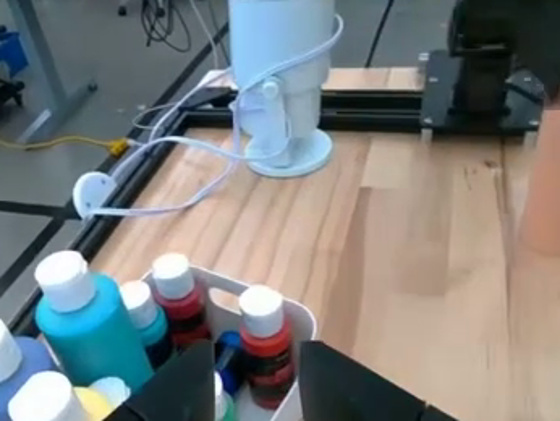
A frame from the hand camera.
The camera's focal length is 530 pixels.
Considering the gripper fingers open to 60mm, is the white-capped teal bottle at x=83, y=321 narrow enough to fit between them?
Yep
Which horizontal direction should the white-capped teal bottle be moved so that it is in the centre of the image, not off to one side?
Right
